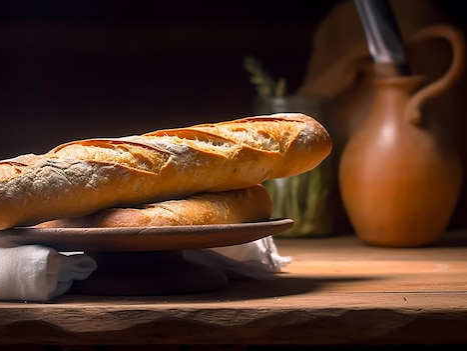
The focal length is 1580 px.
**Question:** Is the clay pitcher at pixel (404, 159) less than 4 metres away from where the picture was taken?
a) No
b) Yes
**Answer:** b)

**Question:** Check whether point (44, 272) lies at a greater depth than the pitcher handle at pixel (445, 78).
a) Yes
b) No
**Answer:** b)

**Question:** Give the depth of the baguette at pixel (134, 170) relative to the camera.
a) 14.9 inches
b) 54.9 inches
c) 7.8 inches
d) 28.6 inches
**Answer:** b)

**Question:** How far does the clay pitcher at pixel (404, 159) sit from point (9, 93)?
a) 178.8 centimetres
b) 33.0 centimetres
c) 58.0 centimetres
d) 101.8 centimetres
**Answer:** c)

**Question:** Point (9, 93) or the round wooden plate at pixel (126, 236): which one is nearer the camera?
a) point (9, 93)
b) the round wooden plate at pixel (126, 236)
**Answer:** b)

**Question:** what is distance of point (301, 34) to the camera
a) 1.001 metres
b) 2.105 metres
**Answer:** b)

